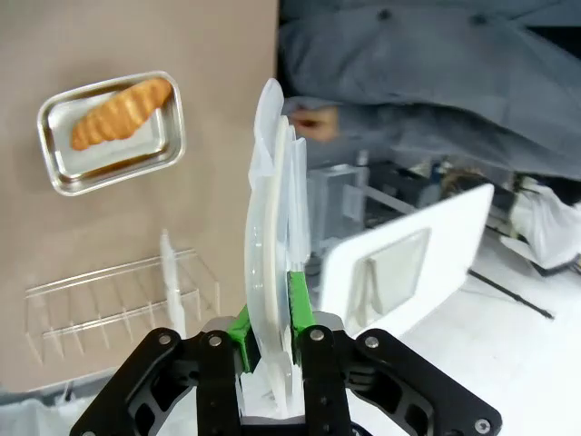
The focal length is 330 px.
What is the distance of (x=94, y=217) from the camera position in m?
0.41

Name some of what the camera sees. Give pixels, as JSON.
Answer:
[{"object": "clear lid", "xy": [271, 182]}]

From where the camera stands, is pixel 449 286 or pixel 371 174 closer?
pixel 449 286

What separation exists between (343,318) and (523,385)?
4.081 feet

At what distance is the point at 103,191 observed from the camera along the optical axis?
1.343 feet

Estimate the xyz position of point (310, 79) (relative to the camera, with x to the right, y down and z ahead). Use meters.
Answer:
(0.027, -0.234, 0.499)

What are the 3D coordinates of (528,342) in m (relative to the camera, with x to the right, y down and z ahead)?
(1.389, 0.703, 1.515)

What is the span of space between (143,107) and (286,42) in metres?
0.27

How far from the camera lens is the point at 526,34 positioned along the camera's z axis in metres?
0.29

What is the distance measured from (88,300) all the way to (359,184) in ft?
5.82

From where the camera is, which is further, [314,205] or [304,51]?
[314,205]

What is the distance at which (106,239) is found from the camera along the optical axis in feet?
1.42

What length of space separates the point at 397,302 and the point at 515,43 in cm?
96.3

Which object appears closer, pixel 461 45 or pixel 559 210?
pixel 461 45

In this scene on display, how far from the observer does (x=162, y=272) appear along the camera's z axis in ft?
1.67

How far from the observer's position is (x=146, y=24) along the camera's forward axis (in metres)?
0.36

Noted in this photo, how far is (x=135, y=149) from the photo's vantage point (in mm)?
420

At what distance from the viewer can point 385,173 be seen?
2062 mm
